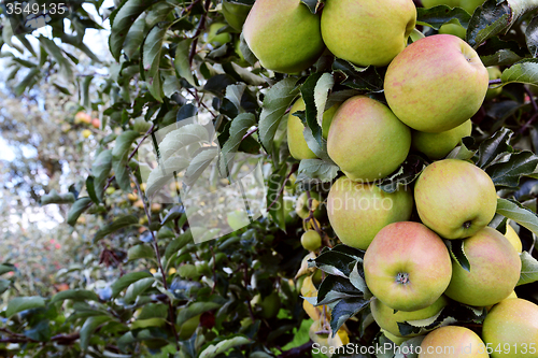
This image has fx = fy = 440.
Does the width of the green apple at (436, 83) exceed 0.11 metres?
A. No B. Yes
A
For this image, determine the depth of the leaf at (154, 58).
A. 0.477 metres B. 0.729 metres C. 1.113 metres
A
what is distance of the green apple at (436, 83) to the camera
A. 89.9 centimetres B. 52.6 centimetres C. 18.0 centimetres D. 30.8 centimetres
D
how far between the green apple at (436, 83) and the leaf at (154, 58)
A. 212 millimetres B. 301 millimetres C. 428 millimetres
B
